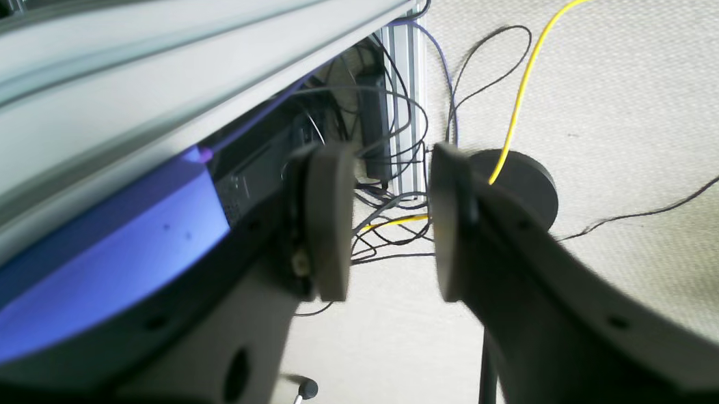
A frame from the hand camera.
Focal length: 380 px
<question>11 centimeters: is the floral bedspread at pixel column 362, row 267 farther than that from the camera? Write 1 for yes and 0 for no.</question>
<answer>I don't see any floral bedspread in this image.</answer>
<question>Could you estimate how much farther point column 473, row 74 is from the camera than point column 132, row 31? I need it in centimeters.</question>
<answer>That's about 50.8 centimeters.</answer>
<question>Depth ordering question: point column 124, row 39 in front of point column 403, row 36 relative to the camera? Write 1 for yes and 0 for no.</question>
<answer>1</answer>
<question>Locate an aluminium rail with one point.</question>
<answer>column 177, row 39</answer>
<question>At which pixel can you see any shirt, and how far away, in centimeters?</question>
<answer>The camera can't see the shirt from here.</answer>
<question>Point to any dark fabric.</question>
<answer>I can't find the dark fabric in this picture.</answer>
